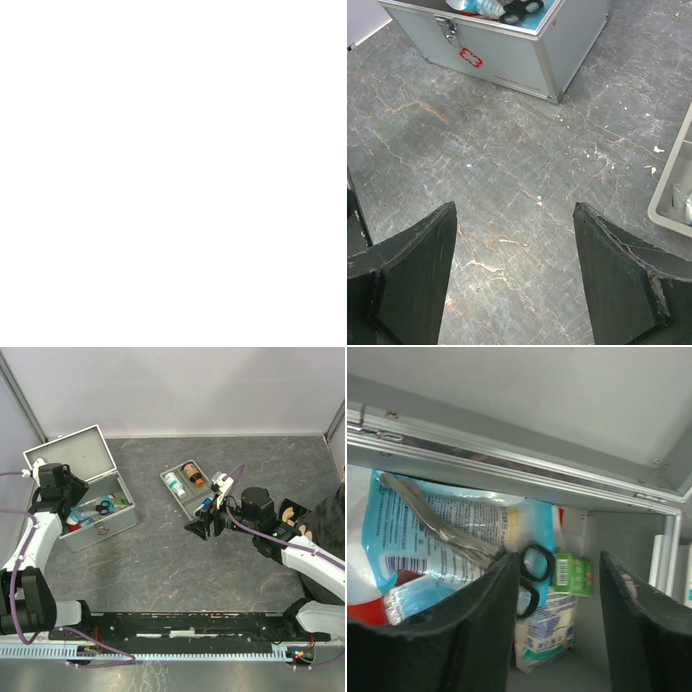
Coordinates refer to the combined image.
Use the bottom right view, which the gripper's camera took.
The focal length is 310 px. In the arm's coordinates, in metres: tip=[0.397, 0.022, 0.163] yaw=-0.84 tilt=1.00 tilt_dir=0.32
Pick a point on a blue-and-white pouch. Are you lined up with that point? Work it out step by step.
Blue-and-white pouch: pixel (397, 534)
Where the gripper would land if lowered straight down: (487, 545)
Gap right in the image: about -0.061 m
Gap up in the image: about 0.010 m
Image right, in the arm's axes = (cos(yaw), sin(yaw)) = (cos(-0.84), sin(-0.84)) = (0.667, -0.745)
Image up, in the arm's axes = (-sin(yaw), cos(yaw)) = (0.745, 0.667)
Move = gap right * image right + gap up * image up = -0.061 * (0.667, -0.745) + 0.010 * (0.745, 0.667) = (-0.033, 0.052) m
Goal = tip + move = (0.397, 0.022) + (-0.033, 0.052) = (0.364, 0.074) m
Distance to move = sqrt((-0.033)^2 + 0.052^2) = 0.062 m
Lined up (within 0.02 m)? 0.062 >= 0.02, so no
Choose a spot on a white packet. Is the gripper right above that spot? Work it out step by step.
White packet: pixel (548, 631)
Where the gripper would land if lowered straight down: (487, 545)
Gap right in the image: about 0.057 m
Gap up in the image: about -0.078 m
Image right, in the arm's axes = (cos(yaw), sin(yaw)) = (cos(-0.84), sin(-0.84)) = (0.667, -0.745)
Image up, in the arm's axes = (-sin(yaw), cos(yaw)) = (0.745, 0.667)
Move = gap right * image right + gap up * image up = 0.057 * (0.667, -0.745) + (-0.078) * (0.745, 0.667) = (-0.020, -0.094) m
Goal = tip + move = (0.397, 0.022) + (-0.020, -0.094) = (0.377, -0.072) m
Distance to move = sqrt((-0.020)^2 + (-0.094)^2) = 0.096 m
Lined up (within 0.02 m)? 0.096 >= 0.02, so no
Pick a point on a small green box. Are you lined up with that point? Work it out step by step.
Small green box: pixel (575, 573)
Where the gripper would land if lowered straight down: (487, 545)
Gap right in the image: about 0.080 m
Gap up in the image: about -0.027 m
Image right, in the arm's axes = (cos(yaw), sin(yaw)) = (cos(-0.84), sin(-0.84)) = (0.667, -0.745)
Image up, in the arm's axes = (-sin(yaw), cos(yaw)) = (0.745, 0.667)
Move = gap right * image right + gap up * image up = 0.080 * (0.667, -0.745) + (-0.027) * (0.745, 0.667) = (0.033, -0.078) m
Goal = tip + move = (0.397, 0.022) + (0.033, -0.078) = (0.430, -0.056) m
Distance to move = sqrt(0.033^2 + (-0.078)^2) = 0.085 m
Lined up (within 0.02 m)? 0.085 >= 0.02, so no
